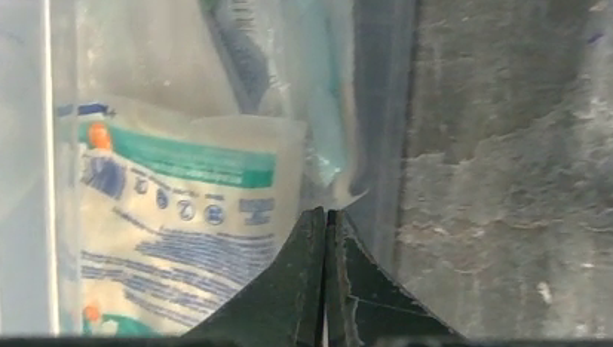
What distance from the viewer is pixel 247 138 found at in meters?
0.162

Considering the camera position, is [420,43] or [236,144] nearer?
[236,144]

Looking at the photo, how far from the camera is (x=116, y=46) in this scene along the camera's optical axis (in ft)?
0.563

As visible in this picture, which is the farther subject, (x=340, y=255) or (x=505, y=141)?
(x=505, y=141)

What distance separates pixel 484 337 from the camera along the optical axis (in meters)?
0.185

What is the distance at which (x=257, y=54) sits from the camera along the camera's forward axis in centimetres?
16.9

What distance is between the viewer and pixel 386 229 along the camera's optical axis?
20.6 centimetres

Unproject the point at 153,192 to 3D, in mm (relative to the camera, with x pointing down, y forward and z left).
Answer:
(5, 175, 41)

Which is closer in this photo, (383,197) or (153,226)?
(153,226)

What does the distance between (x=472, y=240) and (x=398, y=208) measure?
27 mm

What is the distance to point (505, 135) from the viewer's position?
17.1 cm

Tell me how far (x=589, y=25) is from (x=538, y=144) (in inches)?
1.28

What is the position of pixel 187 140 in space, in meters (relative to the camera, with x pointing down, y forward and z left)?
(-0.009, 0.165, 0.030)

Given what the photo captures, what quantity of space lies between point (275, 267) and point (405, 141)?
102mm

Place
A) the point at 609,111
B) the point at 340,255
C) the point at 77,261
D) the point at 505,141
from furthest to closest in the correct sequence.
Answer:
the point at 77,261 > the point at 505,141 > the point at 609,111 > the point at 340,255

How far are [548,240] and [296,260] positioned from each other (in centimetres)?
8.8

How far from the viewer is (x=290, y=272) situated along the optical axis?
10.3 cm

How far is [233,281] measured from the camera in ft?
0.568

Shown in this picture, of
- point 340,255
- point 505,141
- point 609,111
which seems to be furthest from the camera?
point 505,141

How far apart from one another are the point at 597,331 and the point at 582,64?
0.067 m

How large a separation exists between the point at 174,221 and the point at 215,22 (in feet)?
0.178

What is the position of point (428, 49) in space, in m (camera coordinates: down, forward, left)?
(-0.036, 0.186, -0.036)

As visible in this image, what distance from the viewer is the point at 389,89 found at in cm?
19.5
